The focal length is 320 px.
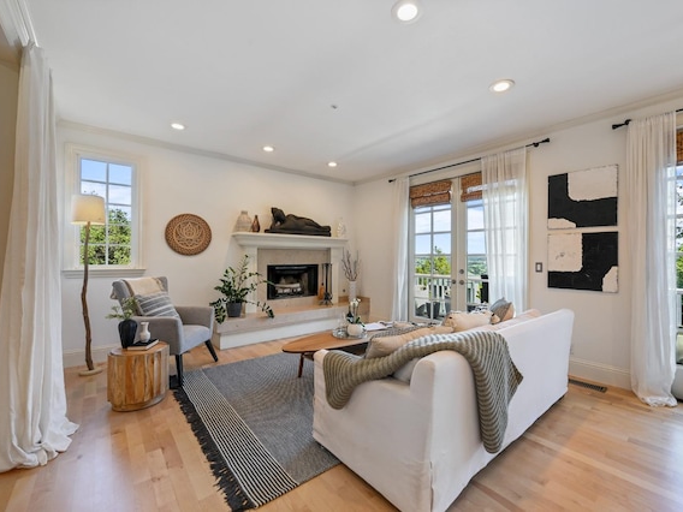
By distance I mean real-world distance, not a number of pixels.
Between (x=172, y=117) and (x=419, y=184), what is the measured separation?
3.14 metres

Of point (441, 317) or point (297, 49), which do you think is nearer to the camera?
point (297, 49)

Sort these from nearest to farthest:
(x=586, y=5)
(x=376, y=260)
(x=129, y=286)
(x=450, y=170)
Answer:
(x=586, y=5), (x=129, y=286), (x=450, y=170), (x=376, y=260)

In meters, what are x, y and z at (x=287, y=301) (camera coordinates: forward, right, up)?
(4.92, -0.81, -0.70)

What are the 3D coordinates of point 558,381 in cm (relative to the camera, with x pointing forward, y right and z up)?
(238, 168, -97)

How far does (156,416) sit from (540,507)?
242 centimetres

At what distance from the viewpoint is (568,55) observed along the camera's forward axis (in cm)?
206

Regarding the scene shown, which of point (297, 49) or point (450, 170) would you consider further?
point (450, 170)

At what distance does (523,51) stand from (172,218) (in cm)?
388

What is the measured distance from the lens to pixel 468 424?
1.51 meters

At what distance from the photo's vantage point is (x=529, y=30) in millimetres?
1860

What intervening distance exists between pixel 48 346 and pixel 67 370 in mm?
1675

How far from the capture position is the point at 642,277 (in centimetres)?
254

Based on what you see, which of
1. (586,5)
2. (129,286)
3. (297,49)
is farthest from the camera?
(129,286)

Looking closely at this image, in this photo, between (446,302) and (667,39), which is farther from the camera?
(446,302)

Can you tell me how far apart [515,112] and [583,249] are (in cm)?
146

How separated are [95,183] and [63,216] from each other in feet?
1.57

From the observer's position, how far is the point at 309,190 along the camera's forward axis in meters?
5.15

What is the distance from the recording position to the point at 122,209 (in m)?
3.73

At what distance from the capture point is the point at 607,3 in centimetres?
164

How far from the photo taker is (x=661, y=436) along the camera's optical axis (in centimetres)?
197

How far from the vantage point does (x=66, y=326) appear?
3.37m

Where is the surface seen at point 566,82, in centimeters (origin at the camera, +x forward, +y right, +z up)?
(237, 174, 134)
